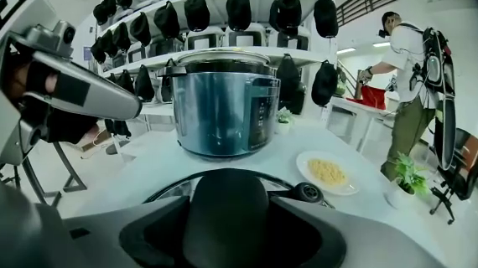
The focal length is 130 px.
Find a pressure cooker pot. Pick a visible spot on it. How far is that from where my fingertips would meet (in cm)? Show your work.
Where the fingertips would meet: at (219, 194), depth ≈ 10.7 cm
Pressure cooker pot: at (225, 90), depth ≈ 19.3 cm
Ahead = object depth − fingertip depth = 19.3 − 10.7 = 8.6 cm
Right of the fingertips ≈ 0.4 cm
Down from the fingertips ≈ -12.3 cm
Distance = √(ahead² + right² + down²) = √(8.6² + 0.4² + (-12.3)²) = 15.0 cm
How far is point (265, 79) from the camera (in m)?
0.202
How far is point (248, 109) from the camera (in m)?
0.211
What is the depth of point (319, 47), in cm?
66.7
